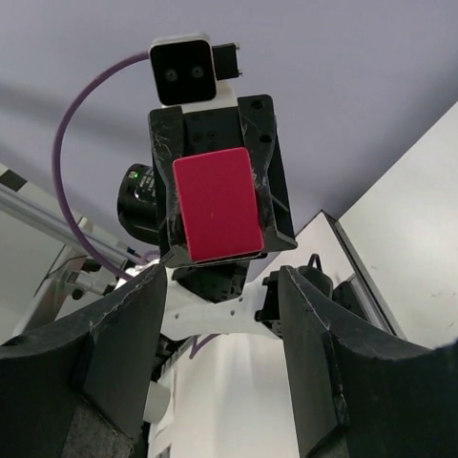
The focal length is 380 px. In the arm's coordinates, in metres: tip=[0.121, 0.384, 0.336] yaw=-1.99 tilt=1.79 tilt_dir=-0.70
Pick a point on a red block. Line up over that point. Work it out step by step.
Red block: pixel (215, 185)
Spot straight below the gripper: (220, 274)
Offset right in the image ~ 0.024 m
Offset up in the image ~ 0.015 m
Image right, in the arm's axes = (cos(yaw), sin(yaw)) = (cos(-1.99), sin(-1.99)) = (-0.407, -0.913)
Image up, in the arm's axes = (-sin(yaw), cos(yaw)) = (0.913, -0.407)
Move = offset right * image right + offset up * image up = 0.024 * (-0.407, -0.913) + 0.015 * (0.913, -0.407) = (0.004, -0.028) m
Target = tip + move = (0.121, 0.384) + (0.004, -0.028) = (0.125, 0.356) m
Length of the move = sqrt(0.004**2 + (-0.028)**2) = 0.028 m
Lined up already (within 0.02 m)? 0.028 >= 0.02, so no
